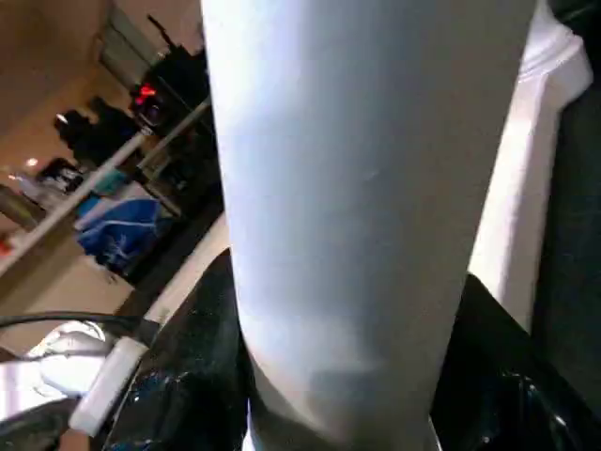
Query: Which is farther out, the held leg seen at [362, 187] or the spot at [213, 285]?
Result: The spot at [213, 285].
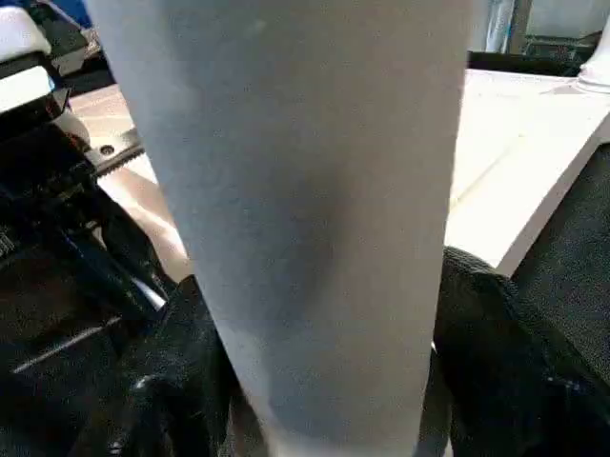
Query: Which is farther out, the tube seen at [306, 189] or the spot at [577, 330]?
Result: The spot at [577, 330].
